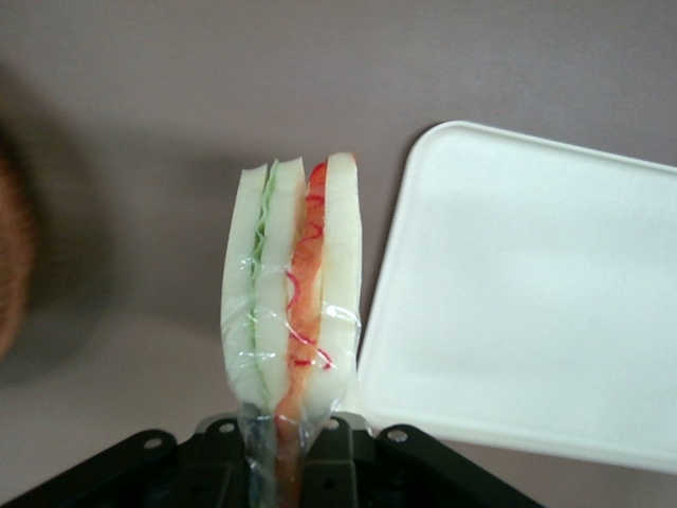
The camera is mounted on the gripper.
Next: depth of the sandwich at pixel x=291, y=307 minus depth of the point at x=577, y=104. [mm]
-172 mm.
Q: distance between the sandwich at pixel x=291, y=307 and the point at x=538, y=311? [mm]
290 mm.
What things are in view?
sandwich, white tray, brown woven object, gripper
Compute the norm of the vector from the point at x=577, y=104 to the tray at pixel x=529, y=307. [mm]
161 mm.
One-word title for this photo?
Sandwich
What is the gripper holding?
The gripper is holding a sandwich in clear plastic wrap.
